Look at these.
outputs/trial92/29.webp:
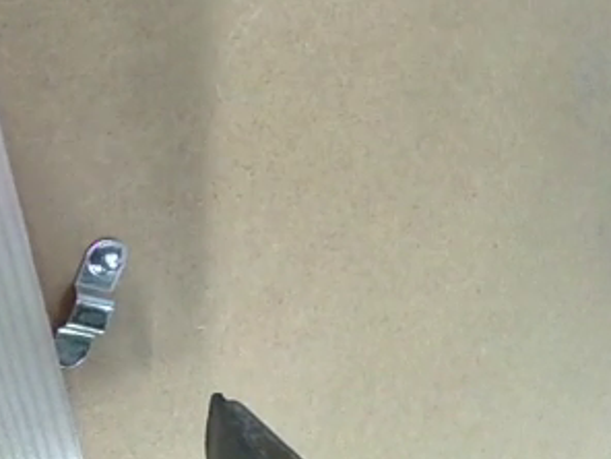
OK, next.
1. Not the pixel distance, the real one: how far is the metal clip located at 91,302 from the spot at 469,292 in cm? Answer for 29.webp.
I'd say 9.8cm.
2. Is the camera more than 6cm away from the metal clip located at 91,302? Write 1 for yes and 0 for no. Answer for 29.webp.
1
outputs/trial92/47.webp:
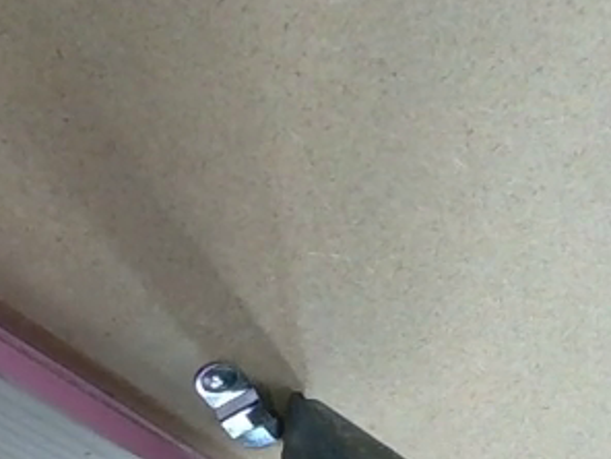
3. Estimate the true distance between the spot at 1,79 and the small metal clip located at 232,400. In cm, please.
About 6.8cm apart.
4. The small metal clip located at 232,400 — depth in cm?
That's 14.8cm.
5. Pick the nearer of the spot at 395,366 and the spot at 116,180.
That's the spot at 116,180.
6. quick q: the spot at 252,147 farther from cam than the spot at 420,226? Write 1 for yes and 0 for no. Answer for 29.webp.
0
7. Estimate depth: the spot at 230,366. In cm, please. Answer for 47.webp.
It's about 14.4cm away.
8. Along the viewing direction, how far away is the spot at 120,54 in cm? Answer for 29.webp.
13.9cm.
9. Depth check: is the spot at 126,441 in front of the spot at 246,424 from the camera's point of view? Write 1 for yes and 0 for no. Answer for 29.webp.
0
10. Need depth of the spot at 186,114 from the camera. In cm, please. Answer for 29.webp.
Looks like 15.1cm.
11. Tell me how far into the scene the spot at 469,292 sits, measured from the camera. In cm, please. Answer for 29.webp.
Maybe 21.7cm.
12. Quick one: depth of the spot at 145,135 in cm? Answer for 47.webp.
That's 11.5cm.
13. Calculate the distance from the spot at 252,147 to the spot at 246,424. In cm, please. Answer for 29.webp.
Roughly 5.4cm in a straight line.
